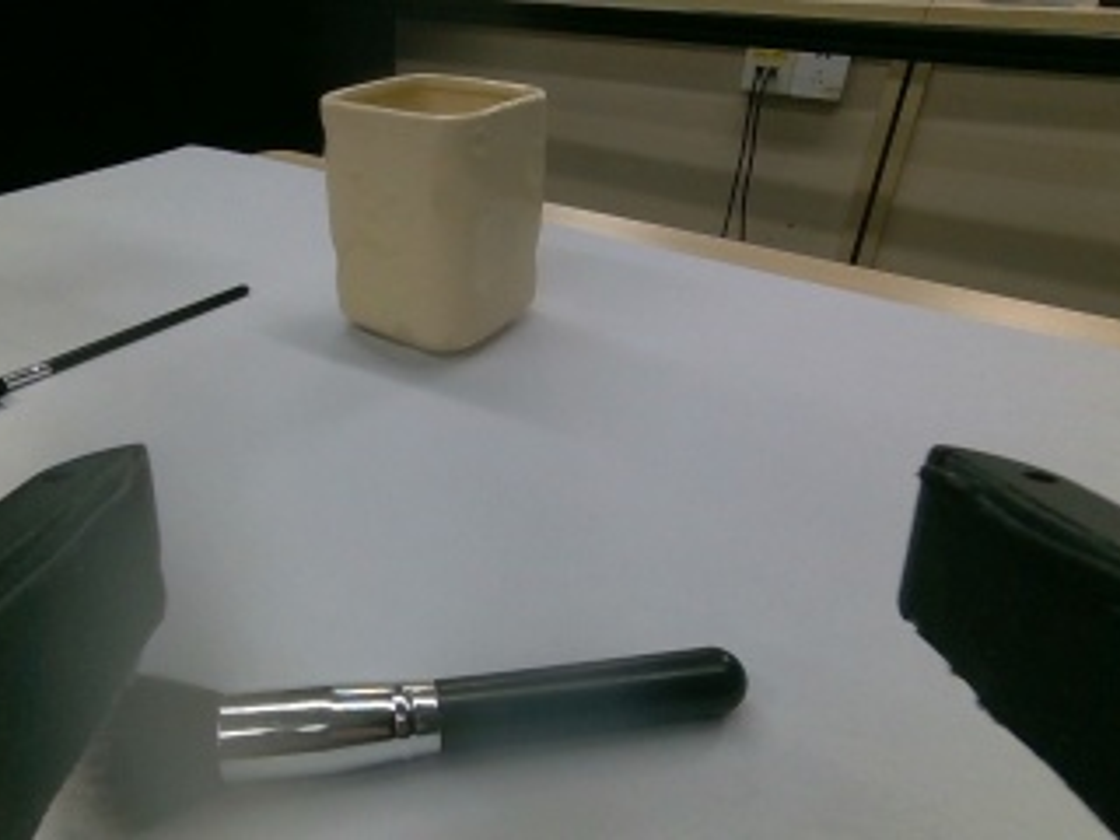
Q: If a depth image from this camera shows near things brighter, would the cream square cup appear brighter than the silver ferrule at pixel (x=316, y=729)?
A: No
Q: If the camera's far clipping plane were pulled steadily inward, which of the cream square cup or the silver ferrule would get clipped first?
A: The cream square cup
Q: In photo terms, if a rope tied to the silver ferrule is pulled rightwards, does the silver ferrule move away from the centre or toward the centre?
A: Toward the centre
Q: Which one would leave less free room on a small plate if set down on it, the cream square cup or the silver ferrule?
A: The cream square cup
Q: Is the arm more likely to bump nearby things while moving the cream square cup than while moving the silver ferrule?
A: Yes
